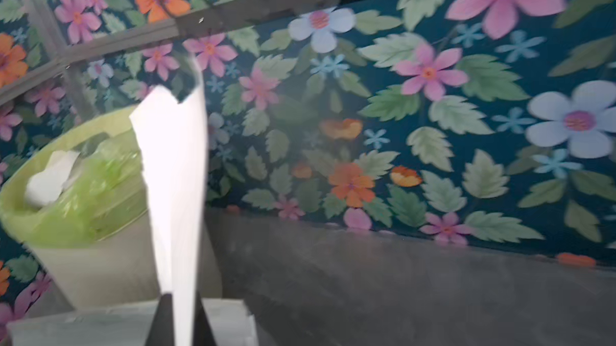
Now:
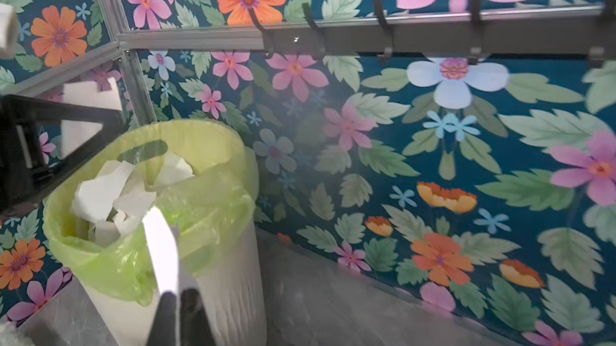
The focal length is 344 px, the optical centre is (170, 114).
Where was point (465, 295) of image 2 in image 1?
[375, 210]
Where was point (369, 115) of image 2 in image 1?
[272, 74]
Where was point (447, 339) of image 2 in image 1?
[368, 251]
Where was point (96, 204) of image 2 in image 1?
[46, 190]
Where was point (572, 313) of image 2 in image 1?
[445, 196]
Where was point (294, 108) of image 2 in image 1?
[216, 84]
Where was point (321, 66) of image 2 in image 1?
[228, 41]
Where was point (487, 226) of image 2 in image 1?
[373, 143]
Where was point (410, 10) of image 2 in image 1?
out of view
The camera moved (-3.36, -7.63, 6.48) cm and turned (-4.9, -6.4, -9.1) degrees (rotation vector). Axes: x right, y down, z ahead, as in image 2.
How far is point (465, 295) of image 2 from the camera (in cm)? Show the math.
In image 1: (375, 210)
Lens distortion: small, but non-square pixels can throw off triangulation
Depth ≈ 47.1 cm
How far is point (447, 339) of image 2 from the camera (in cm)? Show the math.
In image 1: (368, 251)
Lens distortion: small, but non-square pixels can throw off triangulation
Depth ≈ 46.7 cm
